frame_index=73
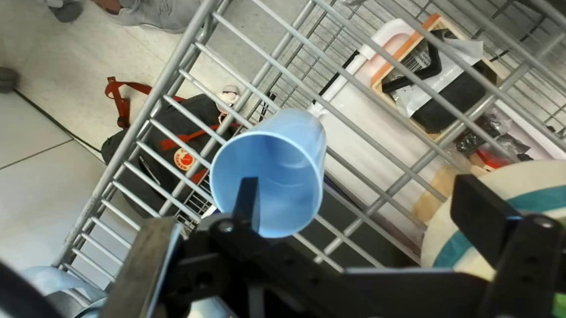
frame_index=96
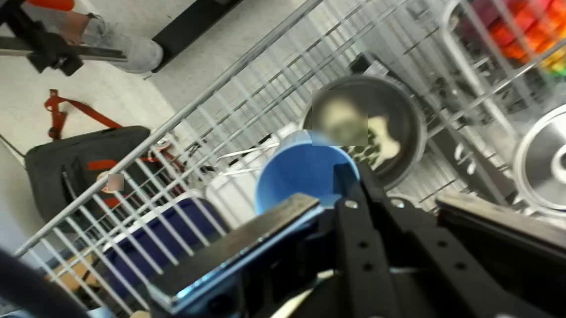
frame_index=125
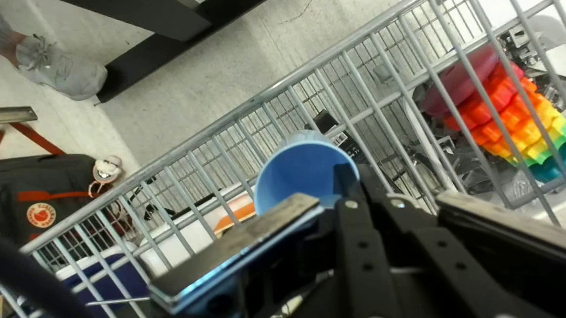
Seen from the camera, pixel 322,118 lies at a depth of 77.2 centimeters.
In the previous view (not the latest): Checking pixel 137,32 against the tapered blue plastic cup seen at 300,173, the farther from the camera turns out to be pixel 137,32.
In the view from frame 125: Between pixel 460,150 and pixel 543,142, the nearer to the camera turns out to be pixel 543,142.
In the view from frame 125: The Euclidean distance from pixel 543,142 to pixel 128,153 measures 94.3 centimeters.
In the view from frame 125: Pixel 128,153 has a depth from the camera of 101.0 centimeters.
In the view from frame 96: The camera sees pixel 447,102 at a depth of 78.6 centimeters.
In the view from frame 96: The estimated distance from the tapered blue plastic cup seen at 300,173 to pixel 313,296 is 11.4 centimeters.
